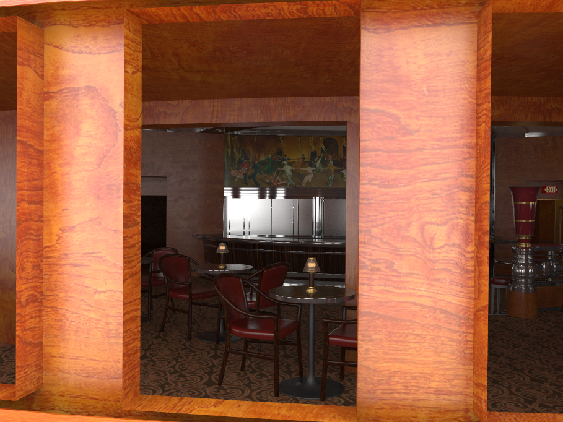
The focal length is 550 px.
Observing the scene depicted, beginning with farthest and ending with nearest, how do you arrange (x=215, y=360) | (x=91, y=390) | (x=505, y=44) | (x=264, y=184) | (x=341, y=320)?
(x=264, y=184)
(x=215, y=360)
(x=341, y=320)
(x=505, y=44)
(x=91, y=390)

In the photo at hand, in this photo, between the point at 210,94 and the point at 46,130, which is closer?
the point at 46,130

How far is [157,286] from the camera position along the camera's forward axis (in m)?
11.7

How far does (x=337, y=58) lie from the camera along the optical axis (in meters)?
3.33

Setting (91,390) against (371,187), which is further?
(91,390)

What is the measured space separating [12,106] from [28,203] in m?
3.44

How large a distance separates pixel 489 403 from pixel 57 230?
3101mm

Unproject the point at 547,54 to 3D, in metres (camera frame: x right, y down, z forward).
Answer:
(1.56, -0.91, 3.21)

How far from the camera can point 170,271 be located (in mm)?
5953

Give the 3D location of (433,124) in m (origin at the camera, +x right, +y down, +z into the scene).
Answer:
(0.55, -0.32, 1.99)

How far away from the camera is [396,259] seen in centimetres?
201

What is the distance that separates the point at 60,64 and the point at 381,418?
1.84 meters

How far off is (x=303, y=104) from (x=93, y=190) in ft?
8.67

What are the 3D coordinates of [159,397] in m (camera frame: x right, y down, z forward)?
(-0.47, 0.71, 2.10)

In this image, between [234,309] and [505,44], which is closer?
[505,44]

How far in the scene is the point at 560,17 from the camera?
2588mm

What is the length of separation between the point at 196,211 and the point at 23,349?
11478 mm

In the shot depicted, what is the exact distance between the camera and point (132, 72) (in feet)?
6.67

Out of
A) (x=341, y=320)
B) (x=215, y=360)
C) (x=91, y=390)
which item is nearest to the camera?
(x=91, y=390)

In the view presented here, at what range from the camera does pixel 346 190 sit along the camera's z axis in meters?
4.47

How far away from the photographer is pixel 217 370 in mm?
4500

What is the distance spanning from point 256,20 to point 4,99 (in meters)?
3.05

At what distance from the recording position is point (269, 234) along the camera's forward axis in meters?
14.1
